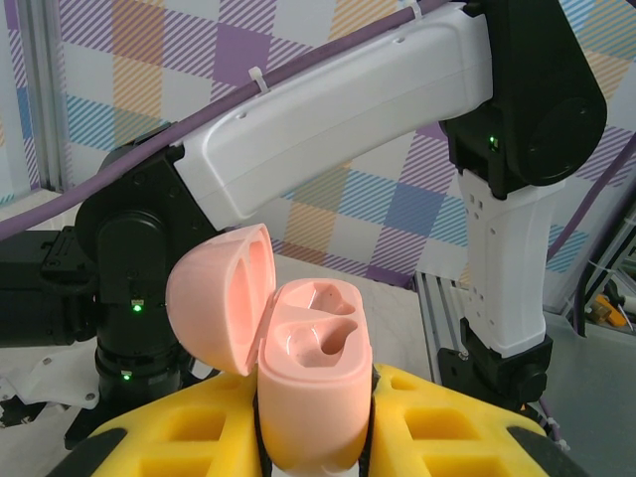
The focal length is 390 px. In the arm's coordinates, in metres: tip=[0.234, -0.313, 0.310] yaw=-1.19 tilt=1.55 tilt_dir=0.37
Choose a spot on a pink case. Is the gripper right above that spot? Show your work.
Pink case: pixel (310, 383)
Going straight down, the gripper lands at: (315, 387)
Gap right in the picture ≈ -0.006 m
Gap up in the picture ≈ -0.023 m
Picture right, in the arm's axes = (cos(yaw), sin(yaw)) = (cos(-1.19), sin(-1.19)) = (0.372, -0.928)
Picture up, in the arm's axes = (-sin(yaw), cos(yaw)) = (0.928, 0.372)
Move = gap right × picture right + gap up × picture up = -0.006 × (0.372, -0.928) + (-0.023) × (0.928, 0.372) = (-0.024, -0.003) m
Target = tip + move = (0.234, -0.313) + (-0.024, -0.003) = (0.210, -0.316) m
Distance to move = √((-0.024)² + (-0.003)²) = 0.024 m
Lined up (within 0.02 m)? 0.024 ≥ 0.02, so no
